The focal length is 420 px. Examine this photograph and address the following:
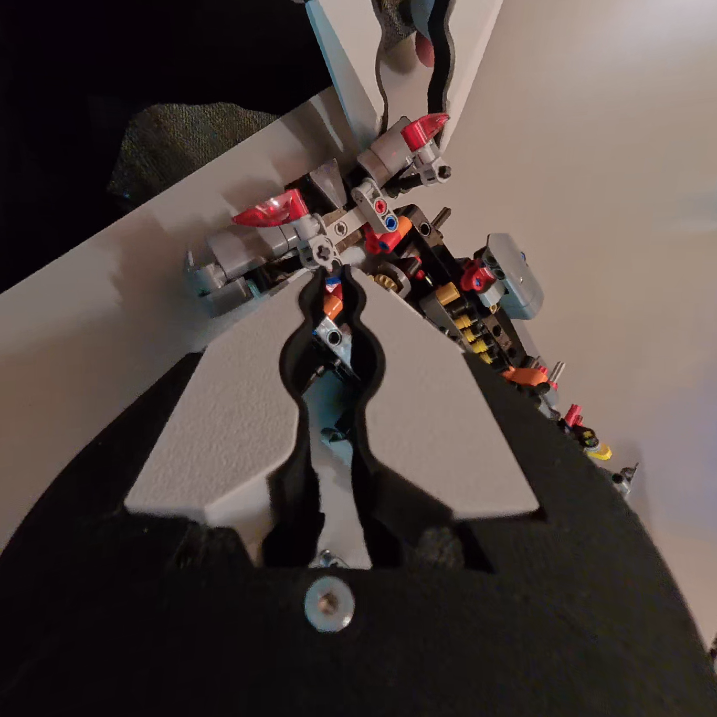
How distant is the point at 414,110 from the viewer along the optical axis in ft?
0.67

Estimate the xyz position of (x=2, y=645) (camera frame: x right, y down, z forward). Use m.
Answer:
(-0.041, 0.033, 0.051)

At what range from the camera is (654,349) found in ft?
1.14

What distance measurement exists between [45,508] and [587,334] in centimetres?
31.2

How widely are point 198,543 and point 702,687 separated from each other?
6.2 cm

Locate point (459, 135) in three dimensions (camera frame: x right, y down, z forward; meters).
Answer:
(0.054, -0.122, 0.219)

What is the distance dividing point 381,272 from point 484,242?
9.3 centimetres

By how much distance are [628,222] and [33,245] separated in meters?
0.40

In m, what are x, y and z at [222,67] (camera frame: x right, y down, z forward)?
(-0.108, -0.231, 0.303)

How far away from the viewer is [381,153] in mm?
154

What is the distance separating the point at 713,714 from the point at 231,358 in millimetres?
85

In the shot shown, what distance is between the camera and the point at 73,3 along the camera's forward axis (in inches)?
8.44

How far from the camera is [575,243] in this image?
0.28 m

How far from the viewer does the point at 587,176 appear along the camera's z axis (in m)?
0.28

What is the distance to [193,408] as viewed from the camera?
0.08m

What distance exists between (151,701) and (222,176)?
6.35 inches

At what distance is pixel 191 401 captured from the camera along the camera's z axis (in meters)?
0.08

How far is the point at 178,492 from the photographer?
0.07 m
